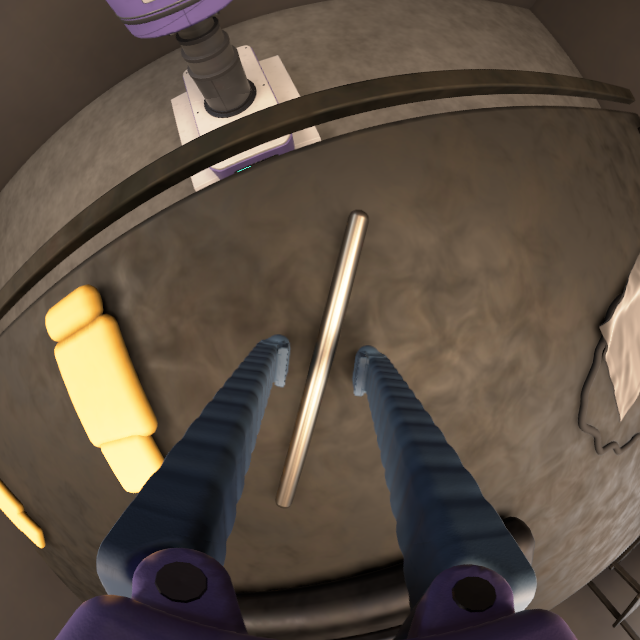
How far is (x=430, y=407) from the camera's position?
1.036ft

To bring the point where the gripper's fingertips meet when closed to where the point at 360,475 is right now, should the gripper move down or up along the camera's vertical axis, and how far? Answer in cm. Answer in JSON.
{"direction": "down", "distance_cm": 14.5}

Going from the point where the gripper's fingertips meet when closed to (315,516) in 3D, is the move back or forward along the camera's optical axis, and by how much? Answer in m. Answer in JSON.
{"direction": "forward", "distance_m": 0.031}

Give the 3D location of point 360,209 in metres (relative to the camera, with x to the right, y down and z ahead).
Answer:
(0.043, -0.118, 0.297)

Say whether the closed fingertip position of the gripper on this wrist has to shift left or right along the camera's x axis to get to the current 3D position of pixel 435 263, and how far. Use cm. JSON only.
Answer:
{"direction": "right", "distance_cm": 12.5}

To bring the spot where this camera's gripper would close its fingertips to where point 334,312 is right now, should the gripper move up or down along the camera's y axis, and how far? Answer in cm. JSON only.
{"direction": "up", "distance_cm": 5.3}

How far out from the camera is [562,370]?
312 mm

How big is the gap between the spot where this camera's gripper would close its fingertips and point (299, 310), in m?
0.06

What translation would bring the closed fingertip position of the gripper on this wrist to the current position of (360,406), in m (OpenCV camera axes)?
(0.043, 0.051, 0.016)

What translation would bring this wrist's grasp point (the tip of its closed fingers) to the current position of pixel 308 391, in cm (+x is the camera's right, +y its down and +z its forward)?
(-1.3, 2.7, -0.6)

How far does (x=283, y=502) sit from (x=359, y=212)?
33.8 centimetres

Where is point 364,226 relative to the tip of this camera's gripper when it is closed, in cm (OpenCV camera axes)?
(4.2, -13.8, -2.0)

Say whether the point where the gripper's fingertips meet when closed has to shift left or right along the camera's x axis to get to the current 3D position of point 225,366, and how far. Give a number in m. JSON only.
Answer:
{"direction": "left", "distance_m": 0.107}

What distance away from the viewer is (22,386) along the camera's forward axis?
0.32 meters

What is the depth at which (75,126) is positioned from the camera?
1023 mm

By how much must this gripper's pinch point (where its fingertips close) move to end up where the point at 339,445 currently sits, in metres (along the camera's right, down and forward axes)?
(0.021, 0.100, 0.021)

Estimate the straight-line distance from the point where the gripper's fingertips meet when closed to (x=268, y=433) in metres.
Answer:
0.11

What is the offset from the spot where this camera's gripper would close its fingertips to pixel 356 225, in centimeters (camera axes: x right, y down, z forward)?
(3.4, -13.8, -2.2)

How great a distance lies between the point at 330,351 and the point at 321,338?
16 millimetres
